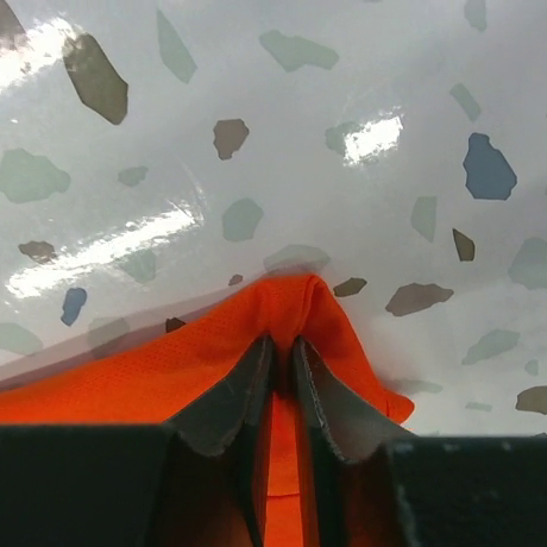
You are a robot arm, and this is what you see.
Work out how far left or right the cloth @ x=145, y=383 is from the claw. My estimate is 4.6 cm left.
